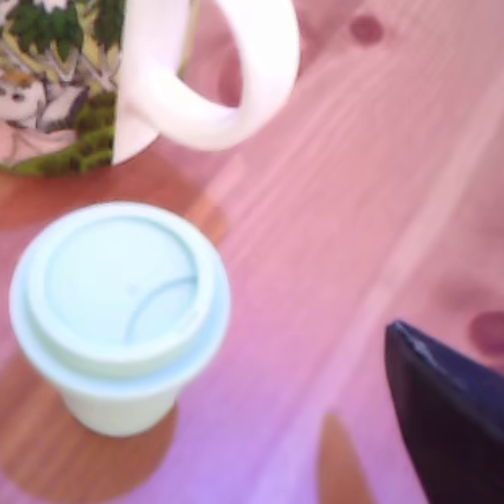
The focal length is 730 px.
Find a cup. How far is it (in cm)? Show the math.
Location: (121, 293)
Edge pixels: (47, 379), (198, 229)
Size in the image = √((198 − 47)² + (379 − 229)²) = 213 px
Actual size ≈ 3.5 cm
Distance from the camera = focal length × actual size ÷ size in the image = 730 × 3.5 ÷ 213 = 12.0 cm
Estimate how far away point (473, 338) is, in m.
0.161
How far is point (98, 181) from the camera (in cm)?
18.4
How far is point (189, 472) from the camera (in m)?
0.141
